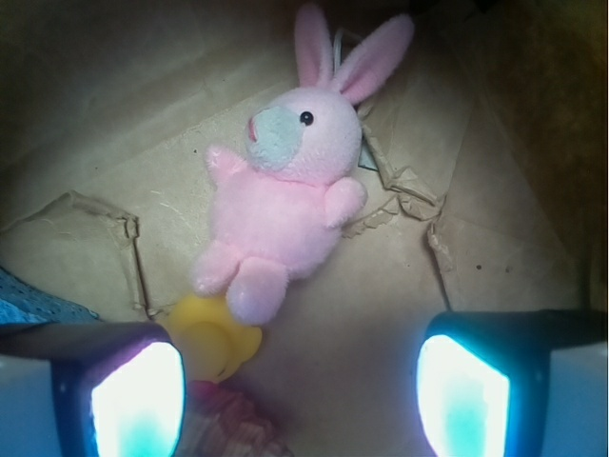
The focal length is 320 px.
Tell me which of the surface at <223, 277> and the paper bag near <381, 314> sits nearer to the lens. the surface at <223, 277>
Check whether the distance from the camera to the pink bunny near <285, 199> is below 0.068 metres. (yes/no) no
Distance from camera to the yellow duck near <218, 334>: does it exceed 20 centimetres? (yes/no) no
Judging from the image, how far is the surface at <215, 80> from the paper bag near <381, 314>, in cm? about 10.9 centimetres
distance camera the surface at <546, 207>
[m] about 0.121 metres
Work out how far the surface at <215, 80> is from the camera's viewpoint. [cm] about 11.5 centimetres
